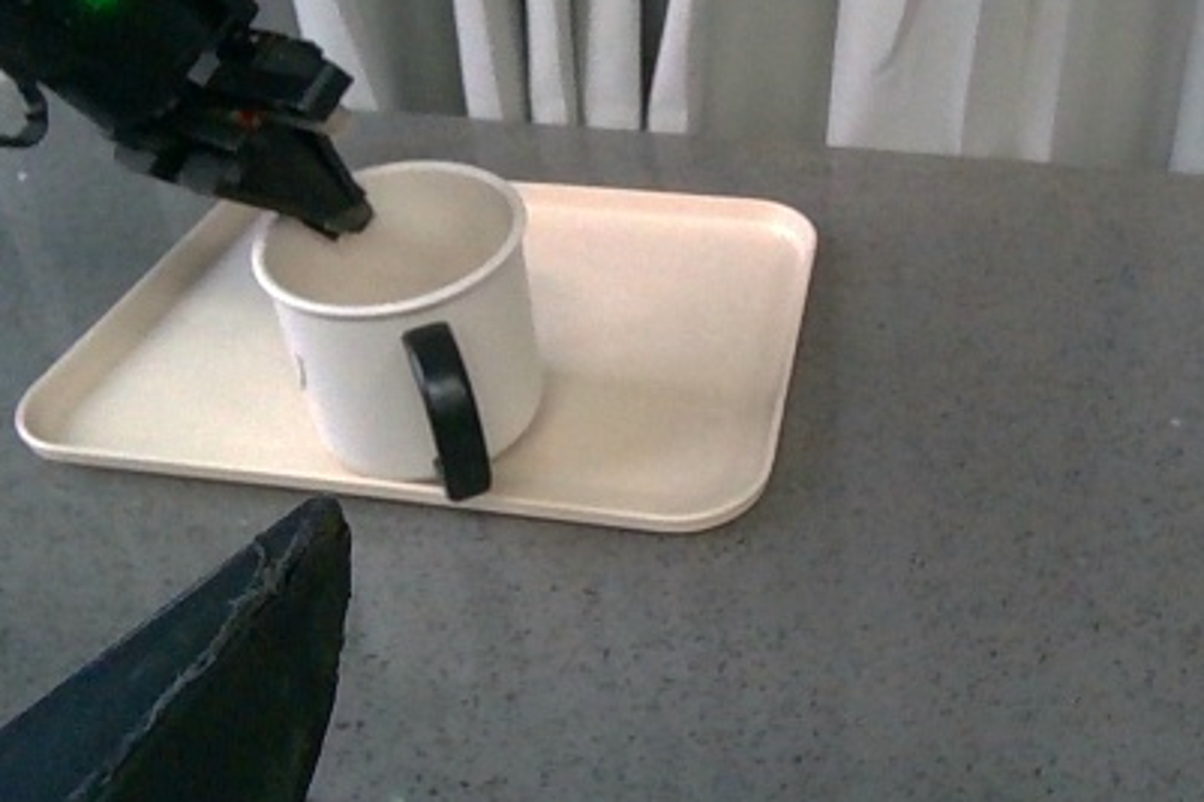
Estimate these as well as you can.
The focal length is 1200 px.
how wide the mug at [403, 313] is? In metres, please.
0.085 m
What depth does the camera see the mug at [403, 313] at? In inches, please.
15.8 in
